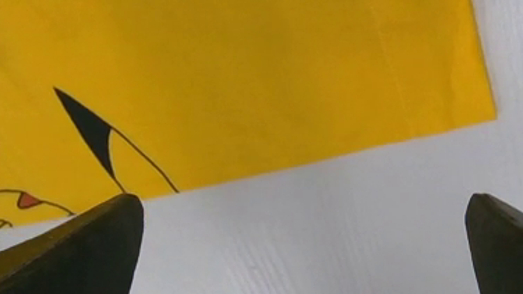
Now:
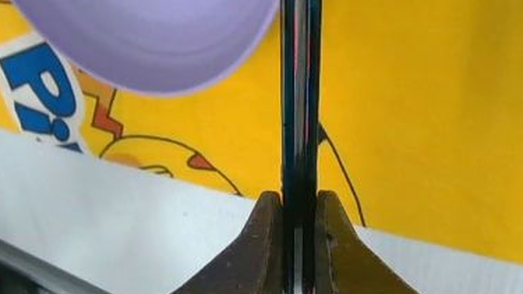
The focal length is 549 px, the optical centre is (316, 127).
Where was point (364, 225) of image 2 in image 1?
[177, 191]
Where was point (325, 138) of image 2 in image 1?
[111, 130]
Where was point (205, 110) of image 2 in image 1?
[9, 149]
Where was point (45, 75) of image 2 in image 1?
out of view
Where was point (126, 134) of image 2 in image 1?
out of view
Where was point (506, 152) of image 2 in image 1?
[238, 76]
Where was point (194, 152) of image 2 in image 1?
[19, 193]
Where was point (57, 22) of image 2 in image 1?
out of view
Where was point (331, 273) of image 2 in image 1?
on the gripper
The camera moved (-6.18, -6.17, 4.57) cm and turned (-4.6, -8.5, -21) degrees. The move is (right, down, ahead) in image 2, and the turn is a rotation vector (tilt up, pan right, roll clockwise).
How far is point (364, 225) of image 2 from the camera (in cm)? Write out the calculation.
In image 1: (177, 191)
Lens distortion: small
With the camera's turn undone = (177, 191) rotated by (4.6, 8.5, 21) degrees = (254, 109)
Disparity in y = 109 - 225 = -116 px
Pixels from centre = 109 - 127 = -18 px
Depth = (focal length × move down - pixels from centre × move ahead) / disparity = (549 × (-6.17) - (-18) × 4.57) / (-116) = (-3387.33 - (-82.26)) / (-116) = -3305.07 / (-116) = 28.5 cm
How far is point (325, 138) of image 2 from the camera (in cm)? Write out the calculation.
In image 1: (111, 130)
Lens distortion: small
With the camera's turn undone = (111, 130) rotated by (4.6, 8.5, 21) degrees = (216, 31)
Disparity in x = 216 - 325 = -109 px
Pixels from centre = 216 - 316 = -100 px
Depth = (focal length × move right - pixels from centre × move ahead) / disparity = (549 × (-6.18) - (-100) × 4.57) / (-109) = (-3392.82 - (-457)) / (-109) = -2935.82 / (-109) = 26.9 cm
